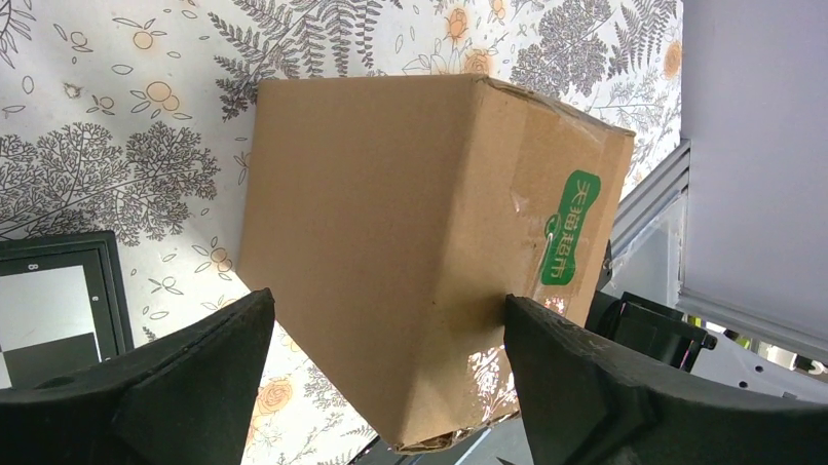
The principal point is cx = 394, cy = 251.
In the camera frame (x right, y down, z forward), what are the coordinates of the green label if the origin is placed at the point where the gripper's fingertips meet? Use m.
0.069, -0.040, 0.008
